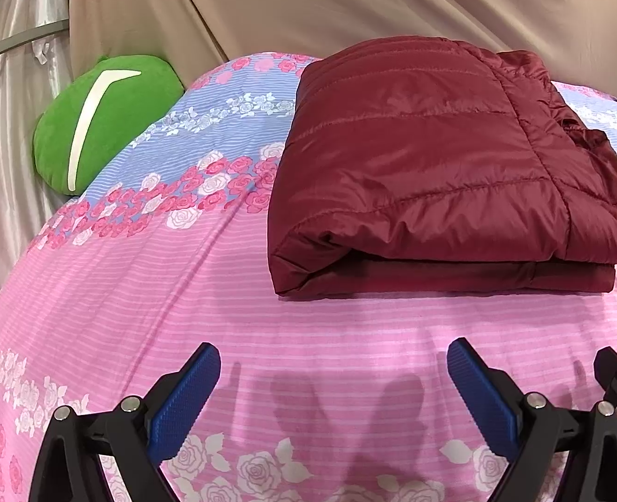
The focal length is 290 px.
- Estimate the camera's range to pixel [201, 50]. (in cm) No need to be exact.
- About 41 cm
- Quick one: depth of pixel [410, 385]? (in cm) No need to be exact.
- About 10 cm
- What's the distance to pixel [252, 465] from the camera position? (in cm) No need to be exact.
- About 9 cm
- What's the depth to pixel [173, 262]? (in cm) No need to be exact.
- About 20 cm
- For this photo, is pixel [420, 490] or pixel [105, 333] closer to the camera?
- Pixel [420, 490]
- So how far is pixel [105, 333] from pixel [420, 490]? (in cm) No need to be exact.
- About 20 cm
